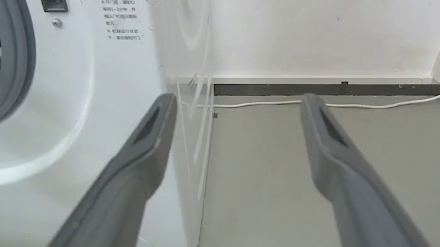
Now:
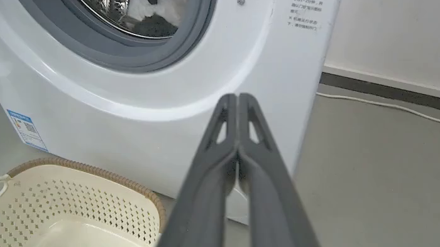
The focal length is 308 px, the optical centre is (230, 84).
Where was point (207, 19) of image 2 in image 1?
[29, 51]
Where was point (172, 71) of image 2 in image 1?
[15, 118]
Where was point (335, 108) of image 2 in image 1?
[241, 117]
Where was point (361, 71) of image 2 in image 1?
[258, 75]
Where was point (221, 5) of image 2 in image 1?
[38, 32]
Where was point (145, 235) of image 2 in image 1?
out of view
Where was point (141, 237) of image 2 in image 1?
out of view
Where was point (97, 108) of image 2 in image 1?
out of view
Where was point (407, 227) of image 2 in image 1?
[326, 217]
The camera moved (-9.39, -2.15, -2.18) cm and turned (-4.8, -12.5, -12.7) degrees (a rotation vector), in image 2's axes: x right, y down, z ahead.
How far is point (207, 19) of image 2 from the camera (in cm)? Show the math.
Match in image 1: (29, 51)
Lens distortion: small
Corrected for the turn = (29, 51) rotated by (4.8, 12.5, 12.7) degrees = (124, -3)
Shift in x = 124 - 207 = -83 px
Pixels from centre = 124 - 230 = -106 px
Depth = (focal length × move right - pixels from centre × move ahead) / shift = (308 × (-9.39) - (-106) × (-2.18)) / (-83) = (-2892.12 - 231.08) / (-83) = -3123.2 / (-83) = 37.6 cm
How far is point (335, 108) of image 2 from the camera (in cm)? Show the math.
Match in image 1: (241, 117)
Lens distortion: small
Corrected for the turn = (241, 117) rotated by (4.8, 12.5, 12.7) degrees = (304, 101)
Shift in x = 304 - 335 = -31 px
Pixels from centre = 304 - 230 = 74 px
Depth = (focal length × move right - pixels from centre × move ahead) / shift = (308 × (-9.39) - 74 × (-2.18)) / (-31) = (-2892.12 - (-161.32)) / (-31) = -2730.8 / (-31) = 88.1 cm
